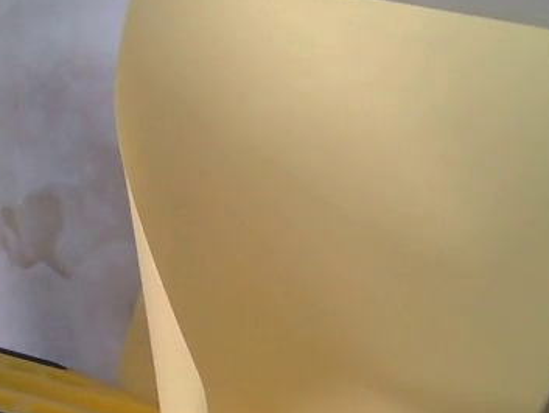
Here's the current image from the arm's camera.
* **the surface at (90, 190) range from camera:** 172 millimeters
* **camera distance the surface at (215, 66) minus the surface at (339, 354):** 20 millimeters
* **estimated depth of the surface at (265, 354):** 130 millimeters
